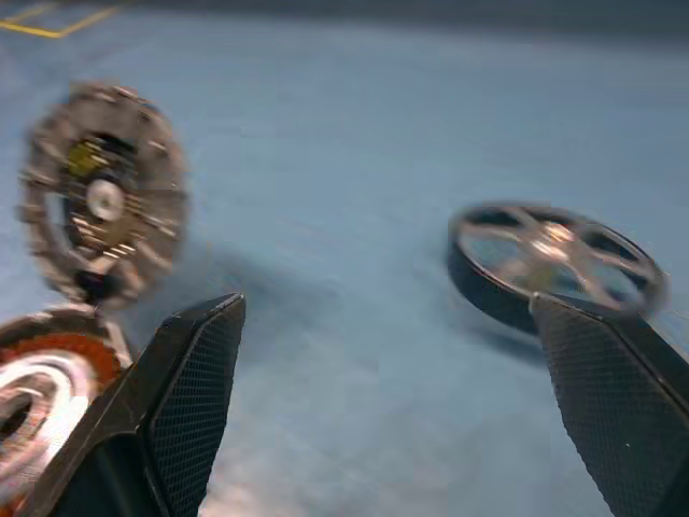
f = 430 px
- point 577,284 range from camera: 17.4 centimetres.
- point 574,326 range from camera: 8.4 centimetres.
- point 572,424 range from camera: 8.5 centimetres.
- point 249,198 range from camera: 28.3 centimetres.
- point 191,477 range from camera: 7.1 centimetres.
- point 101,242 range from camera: 18.5 centimetres.
